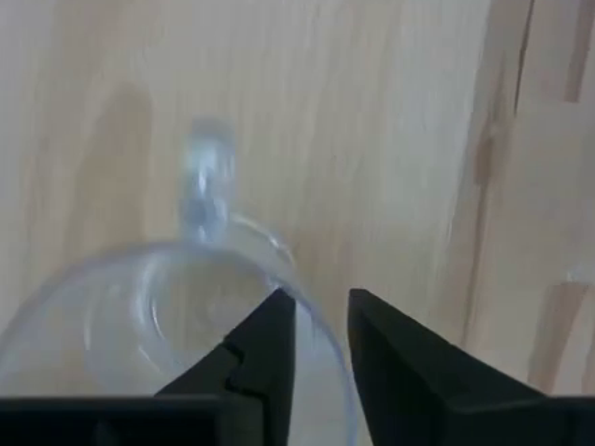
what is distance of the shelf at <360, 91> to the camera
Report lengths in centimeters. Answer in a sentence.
The shelf at <360, 91> is at a depth of 16.0 cm.
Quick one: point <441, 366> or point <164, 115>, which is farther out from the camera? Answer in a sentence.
Comparing how far point <164, 115> and point <441, 366> are from the camera, the farther is point <164, 115>.
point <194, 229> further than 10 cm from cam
yes
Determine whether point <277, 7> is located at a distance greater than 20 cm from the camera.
no
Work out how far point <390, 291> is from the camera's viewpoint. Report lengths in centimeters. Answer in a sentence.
Looking through the camera, point <390, 291> is about 17.0 cm away.
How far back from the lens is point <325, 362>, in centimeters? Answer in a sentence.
The range from the camera to point <325, 362> is 17.2 cm.
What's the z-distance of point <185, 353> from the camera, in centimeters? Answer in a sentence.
The camera is separated from point <185, 353> by 17.0 cm.
